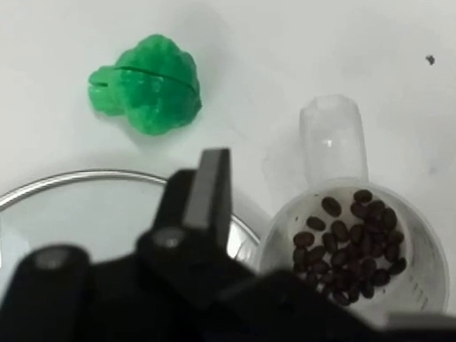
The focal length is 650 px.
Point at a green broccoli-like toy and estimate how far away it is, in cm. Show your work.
Position in the image: (157, 86)
Endpoints: (123, 53), (173, 129)
Span in the image = sqrt((173 - 123)**2 + (129 - 53)**2) = 91 px
Actual span ~ 4.8 cm
Distance from the camera = focal length * actual span / span in the image = 650 * 4.8 / 91 = 34.3 cm
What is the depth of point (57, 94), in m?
0.394
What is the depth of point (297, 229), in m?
0.355
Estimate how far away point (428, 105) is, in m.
0.371
